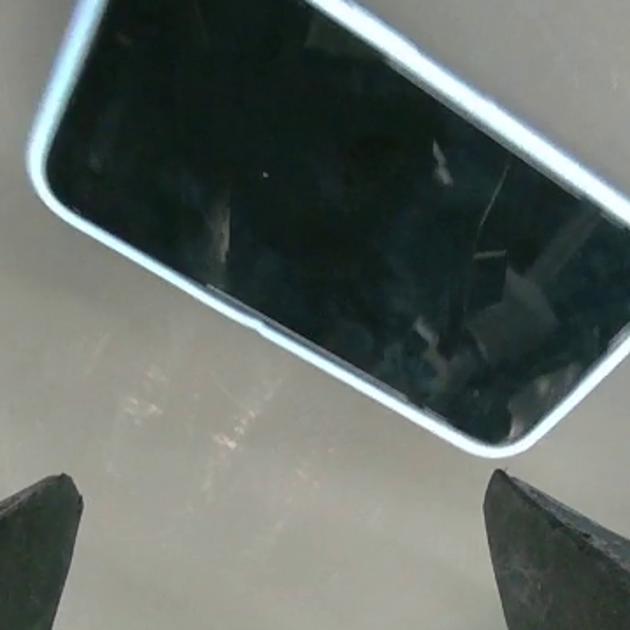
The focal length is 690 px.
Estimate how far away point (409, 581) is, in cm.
24.0
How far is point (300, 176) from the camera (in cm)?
16.2
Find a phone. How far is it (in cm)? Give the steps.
Pixel: (237, 127)
Opposite edges: (71, 29), (624, 356)
Size in pixels = √((624 − 71)² + (356 − 29)²) = 642 px
Physical size ≈ 15.5 cm
Distance = focal length × physical size / size in pixels = 690 × 15.5 / 642 = 16.7 cm
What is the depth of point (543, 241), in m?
0.165
